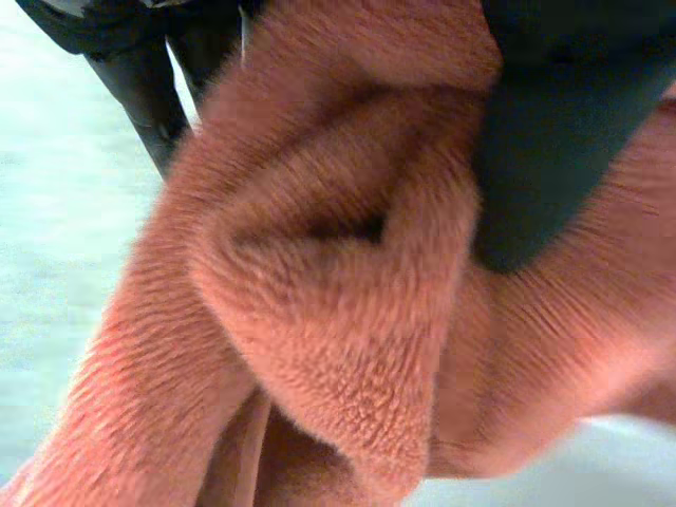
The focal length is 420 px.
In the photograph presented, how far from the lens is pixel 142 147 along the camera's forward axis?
22.71 inches

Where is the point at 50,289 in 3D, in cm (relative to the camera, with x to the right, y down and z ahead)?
(-36.0, 4.1, 51.2)

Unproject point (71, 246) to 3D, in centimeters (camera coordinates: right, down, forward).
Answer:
(-34.3, -1.3, 52.6)

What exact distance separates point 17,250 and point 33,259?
0.74 inches

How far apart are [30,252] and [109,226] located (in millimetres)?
93

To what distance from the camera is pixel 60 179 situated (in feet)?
1.728

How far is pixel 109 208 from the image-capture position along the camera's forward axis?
1.808 ft

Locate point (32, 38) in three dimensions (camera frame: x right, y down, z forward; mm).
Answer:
(-390, -278, 524)

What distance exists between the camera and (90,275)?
534 millimetres

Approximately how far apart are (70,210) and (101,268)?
8.3 centimetres

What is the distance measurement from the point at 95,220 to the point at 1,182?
0.107 m

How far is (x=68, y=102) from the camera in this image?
21.15 inches

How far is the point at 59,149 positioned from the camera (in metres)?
0.529

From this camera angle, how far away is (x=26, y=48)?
52.1cm

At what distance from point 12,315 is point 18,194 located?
14.7 centimetres

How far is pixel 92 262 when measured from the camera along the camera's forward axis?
53.7 centimetres

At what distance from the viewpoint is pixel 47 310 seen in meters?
0.509
